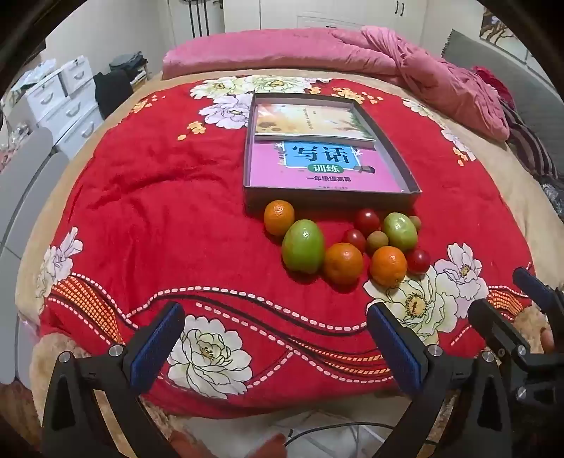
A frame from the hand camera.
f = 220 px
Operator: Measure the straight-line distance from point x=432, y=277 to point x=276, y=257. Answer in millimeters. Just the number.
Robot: 189
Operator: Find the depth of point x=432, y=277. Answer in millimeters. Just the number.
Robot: 210
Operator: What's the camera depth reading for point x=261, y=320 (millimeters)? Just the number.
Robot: 190
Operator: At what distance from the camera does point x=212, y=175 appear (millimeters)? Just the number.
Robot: 283
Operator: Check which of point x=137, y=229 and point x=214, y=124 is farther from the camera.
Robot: point x=214, y=124
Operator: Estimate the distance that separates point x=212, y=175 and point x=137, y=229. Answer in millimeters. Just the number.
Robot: 126
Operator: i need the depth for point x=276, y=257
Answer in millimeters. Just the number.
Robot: 224
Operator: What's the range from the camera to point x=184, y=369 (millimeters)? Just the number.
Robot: 172
